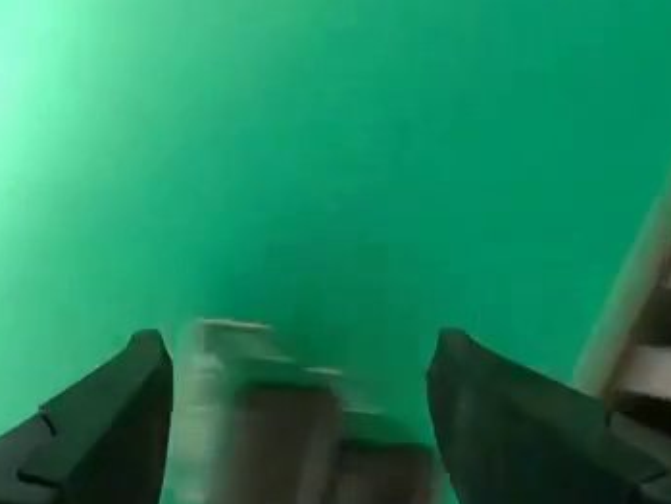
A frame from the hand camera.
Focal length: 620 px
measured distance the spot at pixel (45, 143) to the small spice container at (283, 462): 137 mm
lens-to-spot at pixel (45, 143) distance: 208 mm
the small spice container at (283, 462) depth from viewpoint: 161 mm
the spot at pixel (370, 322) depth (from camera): 260 mm
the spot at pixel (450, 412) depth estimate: 100 mm
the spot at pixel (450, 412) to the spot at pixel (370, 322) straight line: 161 mm
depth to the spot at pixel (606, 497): 66 mm
